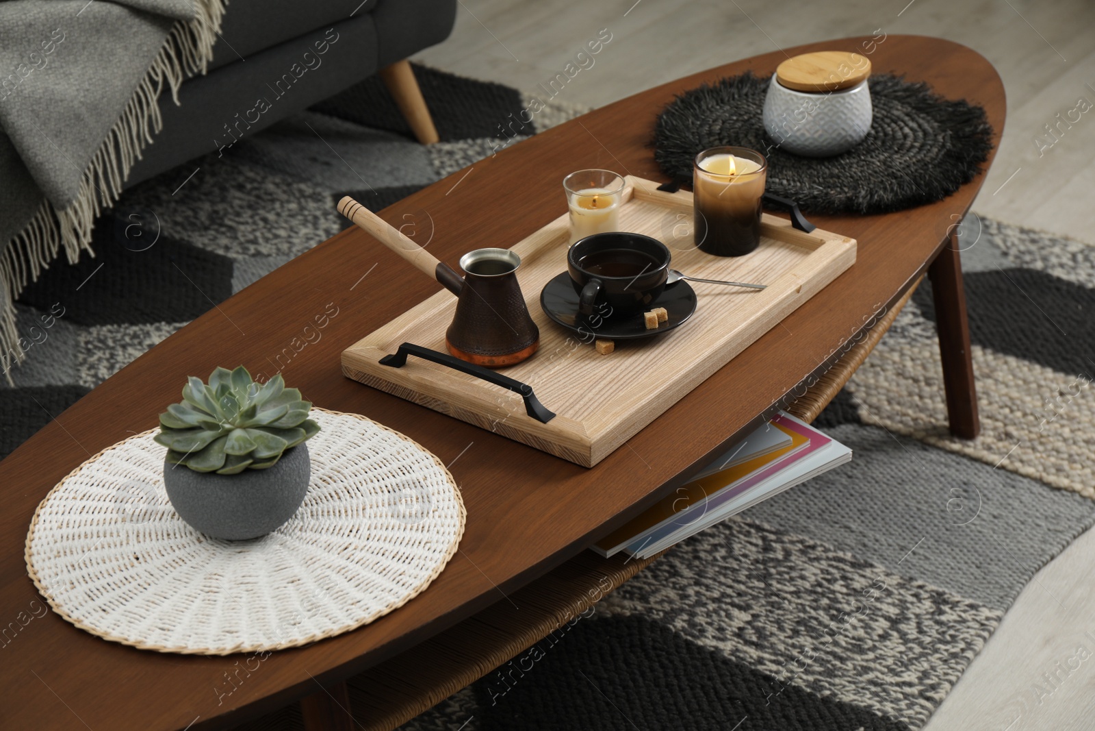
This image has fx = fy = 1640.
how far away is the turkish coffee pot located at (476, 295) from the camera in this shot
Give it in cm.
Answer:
~148.5 cm
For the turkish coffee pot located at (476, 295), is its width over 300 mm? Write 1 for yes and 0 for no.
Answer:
0
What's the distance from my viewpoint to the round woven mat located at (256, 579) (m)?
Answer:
~1.319 m
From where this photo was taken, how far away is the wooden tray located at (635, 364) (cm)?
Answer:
~152.4 cm
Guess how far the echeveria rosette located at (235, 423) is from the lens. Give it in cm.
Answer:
~130.1 cm
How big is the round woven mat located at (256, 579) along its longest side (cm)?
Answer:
~35.7 cm
